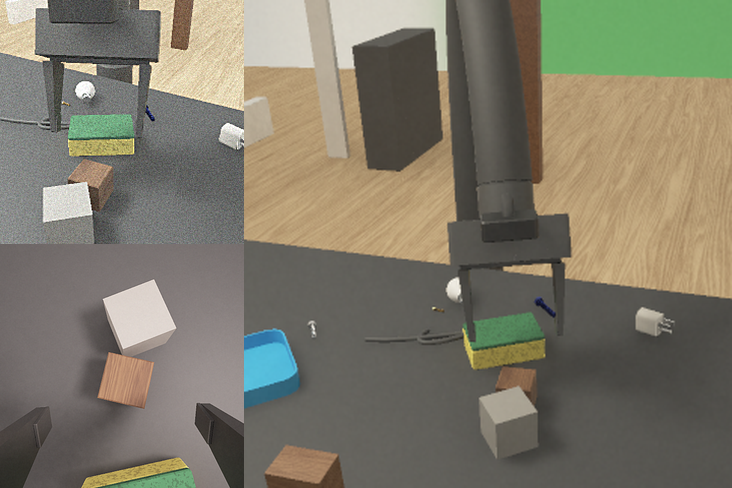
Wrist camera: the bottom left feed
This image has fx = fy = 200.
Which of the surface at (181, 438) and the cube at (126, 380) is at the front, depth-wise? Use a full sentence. Of the cube at (126, 380) and the surface at (181, 438), the one nearer the lens is the cube at (126, 380).
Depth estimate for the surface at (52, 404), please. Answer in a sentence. The distance from the camera to the surface at (52, 404) comes out to 8.5 inches.
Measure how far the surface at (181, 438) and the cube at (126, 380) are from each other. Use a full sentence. In the real scene, the surface at (181, 438) and the cube at (126, 380) are separated by 3.5 inches, point to point.
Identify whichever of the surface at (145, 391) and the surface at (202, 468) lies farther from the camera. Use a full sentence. Seen from the camera, of the surface at (145, 391) and the surface at (202, 468) the further one is the surface at (202, 468).
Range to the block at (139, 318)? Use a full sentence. From the lens, the block at (139, 318) is about 6.9 inches away.
